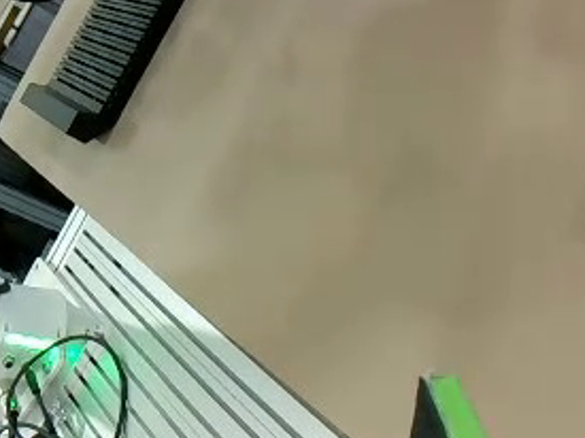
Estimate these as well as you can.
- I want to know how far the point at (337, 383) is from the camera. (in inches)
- 20.2 in.
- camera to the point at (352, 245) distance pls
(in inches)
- 21.7 in.
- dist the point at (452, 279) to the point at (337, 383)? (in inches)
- 4.2 in.
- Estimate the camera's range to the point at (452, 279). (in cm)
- 48.4 cm.
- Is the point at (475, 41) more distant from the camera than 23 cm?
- Yes.
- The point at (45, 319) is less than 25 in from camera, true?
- No.
